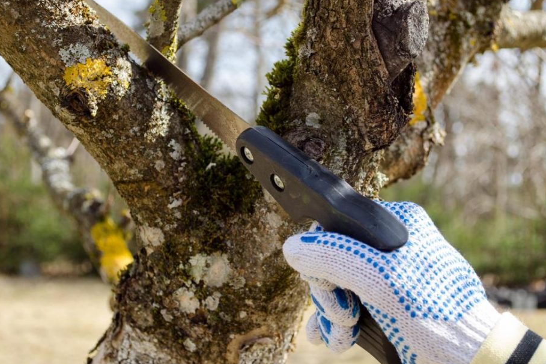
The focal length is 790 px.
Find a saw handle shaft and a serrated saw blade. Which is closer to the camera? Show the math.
Saw handle shaft: at (316, 191), depth ≈ 54.1 cm
Serrated saw blade: at (176, 80), depth ≈ 63.2 cm
Compare the depths: 54.1 < 63.2
Answer: saw handle shaft
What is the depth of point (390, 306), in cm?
50.6
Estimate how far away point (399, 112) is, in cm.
59.9
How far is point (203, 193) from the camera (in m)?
0.627
